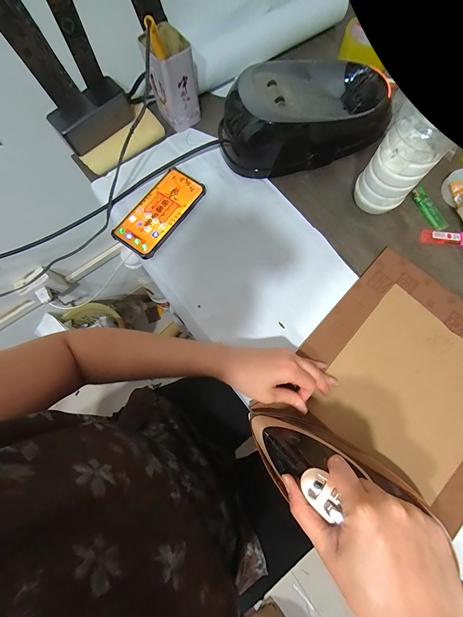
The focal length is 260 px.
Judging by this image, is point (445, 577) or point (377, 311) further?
point (377, 311)

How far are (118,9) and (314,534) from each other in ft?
2.305

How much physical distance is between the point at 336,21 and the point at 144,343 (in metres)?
0.725

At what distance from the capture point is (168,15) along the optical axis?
429 millimetres

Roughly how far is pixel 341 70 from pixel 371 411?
56.9 centimetres

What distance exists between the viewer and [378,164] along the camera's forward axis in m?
0.369

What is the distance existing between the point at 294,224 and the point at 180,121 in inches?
11.32

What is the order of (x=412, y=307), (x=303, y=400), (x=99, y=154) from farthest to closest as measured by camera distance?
(x=99, y=154) > (x=412, y=307) > (x=303, y=400)

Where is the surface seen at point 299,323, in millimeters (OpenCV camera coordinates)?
(106, 24, 397)

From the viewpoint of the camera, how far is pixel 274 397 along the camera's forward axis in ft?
1.090

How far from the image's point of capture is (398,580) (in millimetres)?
175

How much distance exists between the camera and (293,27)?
509 millimetres

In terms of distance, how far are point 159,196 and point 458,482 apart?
1.999ft

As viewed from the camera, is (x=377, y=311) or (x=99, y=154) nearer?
(x=377, y=311)

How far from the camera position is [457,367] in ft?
1.203

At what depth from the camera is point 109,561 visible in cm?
17.9

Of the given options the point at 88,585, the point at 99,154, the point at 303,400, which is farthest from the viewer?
the point at 99,154

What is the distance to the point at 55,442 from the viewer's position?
22.3 centimetres

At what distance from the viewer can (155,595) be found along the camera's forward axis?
0.585 feet

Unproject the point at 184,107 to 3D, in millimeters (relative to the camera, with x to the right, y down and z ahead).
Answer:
(-82, -353, 457)

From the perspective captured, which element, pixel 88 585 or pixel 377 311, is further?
pixel 377 311

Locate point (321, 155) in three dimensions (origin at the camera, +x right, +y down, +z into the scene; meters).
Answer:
(0.157, -0.266, 0.450)

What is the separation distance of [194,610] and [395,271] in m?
0.463
